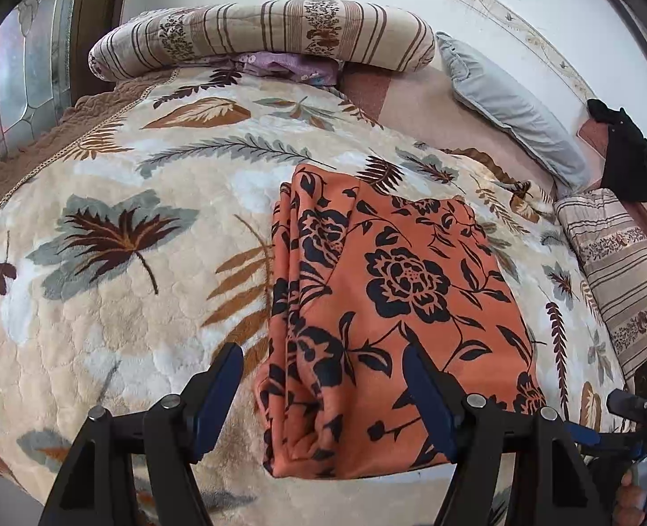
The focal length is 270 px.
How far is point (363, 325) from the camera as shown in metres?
0.158

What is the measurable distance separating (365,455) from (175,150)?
351 mm

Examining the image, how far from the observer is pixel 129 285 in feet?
0.519

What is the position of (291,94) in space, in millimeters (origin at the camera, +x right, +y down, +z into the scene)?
(-63, -344, 479)

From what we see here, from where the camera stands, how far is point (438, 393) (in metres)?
0.075

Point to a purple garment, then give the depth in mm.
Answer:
[287,65], 426 mm

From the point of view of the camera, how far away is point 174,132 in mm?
304

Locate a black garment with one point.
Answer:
(633, 156)

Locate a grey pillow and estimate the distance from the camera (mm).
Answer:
(513, 107), 457 mm

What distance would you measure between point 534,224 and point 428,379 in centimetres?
72.5

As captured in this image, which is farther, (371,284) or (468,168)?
(468,168)

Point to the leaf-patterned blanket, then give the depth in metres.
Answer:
(100, 219), 0.181 metres

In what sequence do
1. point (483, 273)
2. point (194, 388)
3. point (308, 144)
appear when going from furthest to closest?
point (308, 144) → point (483, 273) → point (194, 388)

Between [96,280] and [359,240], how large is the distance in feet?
0.652

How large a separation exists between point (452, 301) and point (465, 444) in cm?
15.0

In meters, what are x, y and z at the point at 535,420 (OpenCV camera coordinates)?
(0.070, 0.051, 0.058)

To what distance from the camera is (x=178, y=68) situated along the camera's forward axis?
16.37 inches

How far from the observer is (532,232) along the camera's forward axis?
1.638 ft

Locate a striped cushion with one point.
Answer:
(624, 272)

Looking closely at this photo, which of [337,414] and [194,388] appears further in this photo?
[337,414]

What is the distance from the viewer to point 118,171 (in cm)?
22.7

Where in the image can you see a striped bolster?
(260,36)

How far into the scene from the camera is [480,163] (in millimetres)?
581
